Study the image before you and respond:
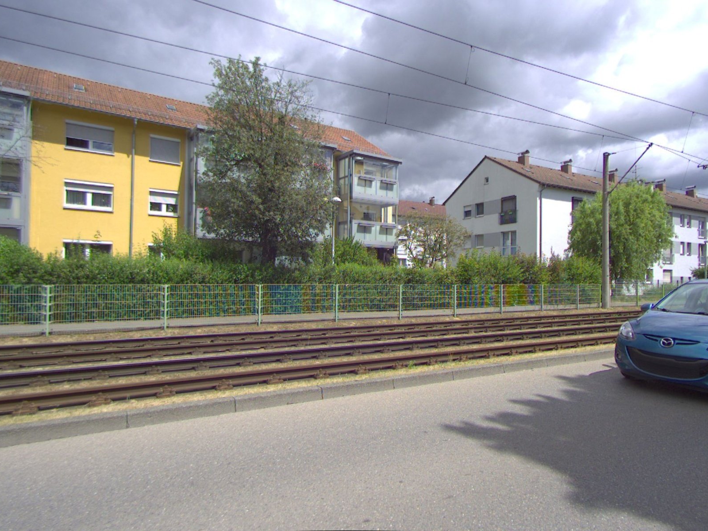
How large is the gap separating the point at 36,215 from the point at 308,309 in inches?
520

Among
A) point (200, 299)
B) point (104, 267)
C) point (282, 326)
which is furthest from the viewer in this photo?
point (200, 299)

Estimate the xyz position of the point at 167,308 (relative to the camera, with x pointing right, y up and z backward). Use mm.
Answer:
(-5769, -1283, -13486)

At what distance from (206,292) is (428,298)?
9.26 m

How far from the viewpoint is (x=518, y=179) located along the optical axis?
35.8 metres

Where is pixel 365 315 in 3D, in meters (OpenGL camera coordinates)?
(0.38, -1.58, -14.39)

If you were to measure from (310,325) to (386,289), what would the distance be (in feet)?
20.4

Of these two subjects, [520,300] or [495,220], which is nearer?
[520,300]

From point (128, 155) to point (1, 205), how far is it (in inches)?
228

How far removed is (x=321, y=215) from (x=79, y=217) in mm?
11899

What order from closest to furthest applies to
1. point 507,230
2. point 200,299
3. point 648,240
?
point 200,299 < point 648,240 < point 507,230

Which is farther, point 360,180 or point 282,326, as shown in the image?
point 360,180

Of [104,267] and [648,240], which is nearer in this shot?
[104,267]

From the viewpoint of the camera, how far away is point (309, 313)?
1437cm

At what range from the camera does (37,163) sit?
62.6ft

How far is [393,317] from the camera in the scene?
1443cm

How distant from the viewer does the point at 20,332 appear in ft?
32.0

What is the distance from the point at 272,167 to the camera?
1431 cm

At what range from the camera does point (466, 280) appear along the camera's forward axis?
1960 cm

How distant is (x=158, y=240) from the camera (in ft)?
61.9

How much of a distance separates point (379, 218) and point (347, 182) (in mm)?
4132

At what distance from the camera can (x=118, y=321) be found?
11.4 meters

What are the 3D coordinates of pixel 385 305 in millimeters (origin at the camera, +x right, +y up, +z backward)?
(1059, -1286, -14747)
